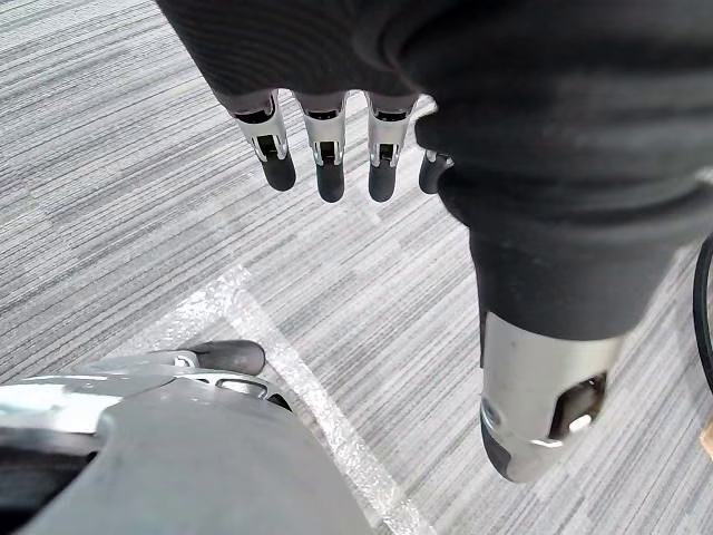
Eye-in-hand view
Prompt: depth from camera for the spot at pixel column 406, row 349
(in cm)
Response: Its depth is about 61.0 cm.

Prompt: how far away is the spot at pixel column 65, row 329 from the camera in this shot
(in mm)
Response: It's roughly 477 mm from the lens.

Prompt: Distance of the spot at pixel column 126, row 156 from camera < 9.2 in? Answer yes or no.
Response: no

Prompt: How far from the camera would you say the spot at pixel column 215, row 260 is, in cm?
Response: Depth: 54.5 cm.

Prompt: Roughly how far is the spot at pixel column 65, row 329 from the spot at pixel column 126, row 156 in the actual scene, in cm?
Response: About 27.4 cm, straight-line.

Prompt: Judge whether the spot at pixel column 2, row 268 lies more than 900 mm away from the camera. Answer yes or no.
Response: no

